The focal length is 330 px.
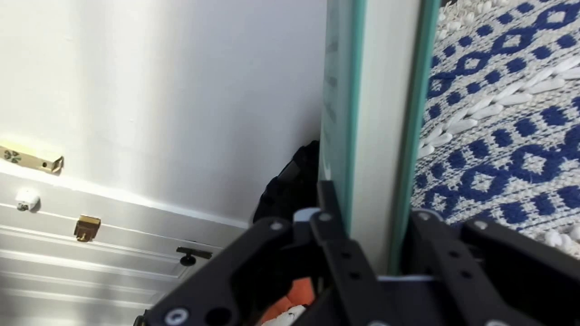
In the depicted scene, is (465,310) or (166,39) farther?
(166,39)

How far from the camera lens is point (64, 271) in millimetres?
1277

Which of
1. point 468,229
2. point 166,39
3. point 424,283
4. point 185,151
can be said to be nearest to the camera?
point 424,283

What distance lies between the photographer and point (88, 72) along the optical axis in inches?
29.05

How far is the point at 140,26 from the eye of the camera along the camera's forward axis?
0.685 metres

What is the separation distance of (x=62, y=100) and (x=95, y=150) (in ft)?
0.519

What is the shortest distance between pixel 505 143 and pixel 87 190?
1.058 m

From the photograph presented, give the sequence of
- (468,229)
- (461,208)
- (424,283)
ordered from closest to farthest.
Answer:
(424,283)
(468,229)
(461,208)

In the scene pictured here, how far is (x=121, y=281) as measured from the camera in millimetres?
1368

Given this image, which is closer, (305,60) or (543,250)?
(543,250)

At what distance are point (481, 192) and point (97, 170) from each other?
3.168 ft

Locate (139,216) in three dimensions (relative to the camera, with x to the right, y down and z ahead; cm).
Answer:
(-49.4, 16.8, 107.5)

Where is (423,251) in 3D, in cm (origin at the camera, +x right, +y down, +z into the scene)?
(4.1, 2.7, 10.3)

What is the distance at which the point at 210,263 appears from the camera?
0.099 metres

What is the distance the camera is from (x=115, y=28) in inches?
26.88

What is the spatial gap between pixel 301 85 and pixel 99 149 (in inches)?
22.16

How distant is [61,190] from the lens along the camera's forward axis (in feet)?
3.154

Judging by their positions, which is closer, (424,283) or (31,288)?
(424,283)

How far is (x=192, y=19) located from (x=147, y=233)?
764 mm

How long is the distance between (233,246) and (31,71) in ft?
2.798

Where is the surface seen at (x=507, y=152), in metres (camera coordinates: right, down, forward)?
(0.178, -0.009, 0.275)

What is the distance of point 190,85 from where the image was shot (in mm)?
791

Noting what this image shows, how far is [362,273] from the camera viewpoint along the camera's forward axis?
89 millimetres
